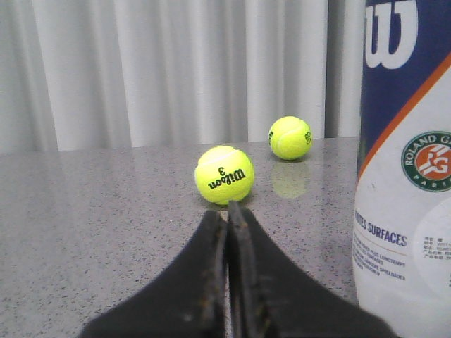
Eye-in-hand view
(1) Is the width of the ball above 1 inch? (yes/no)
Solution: yes
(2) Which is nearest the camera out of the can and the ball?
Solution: can
